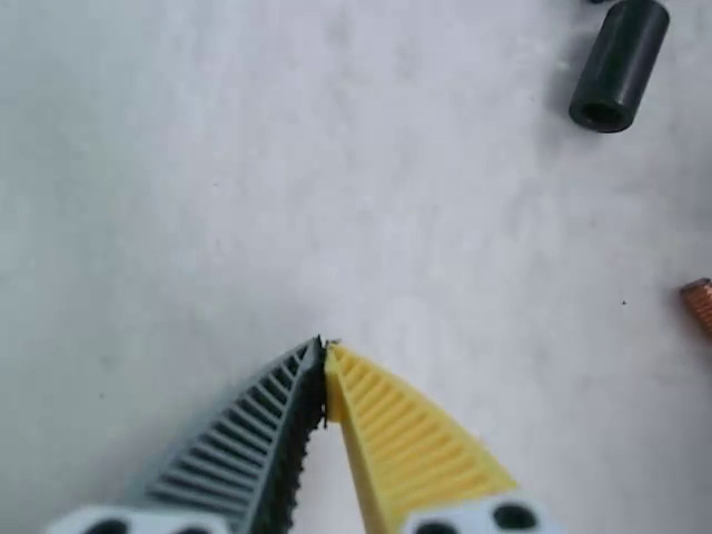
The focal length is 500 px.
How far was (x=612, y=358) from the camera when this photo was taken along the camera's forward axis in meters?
0.147

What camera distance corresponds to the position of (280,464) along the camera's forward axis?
0.312ft

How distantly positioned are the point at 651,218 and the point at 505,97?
59 millimetres

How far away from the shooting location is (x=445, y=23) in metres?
0.166

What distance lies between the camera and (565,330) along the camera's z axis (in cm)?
14.9

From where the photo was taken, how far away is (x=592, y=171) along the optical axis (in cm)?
15.7

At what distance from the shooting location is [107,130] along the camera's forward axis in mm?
165

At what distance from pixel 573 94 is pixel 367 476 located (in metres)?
0.130

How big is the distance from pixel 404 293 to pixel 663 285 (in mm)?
77

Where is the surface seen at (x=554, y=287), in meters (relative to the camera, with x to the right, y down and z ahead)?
(0.059, 0.005, 0.152)

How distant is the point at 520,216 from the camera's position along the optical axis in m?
0.156

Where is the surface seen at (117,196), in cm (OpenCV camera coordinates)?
(-7.7, -2.3, 16.1)

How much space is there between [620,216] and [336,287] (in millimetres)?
90

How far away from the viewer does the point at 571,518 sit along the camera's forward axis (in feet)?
0.458

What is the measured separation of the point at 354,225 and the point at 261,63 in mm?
63

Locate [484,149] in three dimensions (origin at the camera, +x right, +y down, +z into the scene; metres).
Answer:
(0.040, -0.038, 0.160)

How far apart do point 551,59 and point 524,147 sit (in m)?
0.031

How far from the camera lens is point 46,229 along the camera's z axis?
0.160 metres
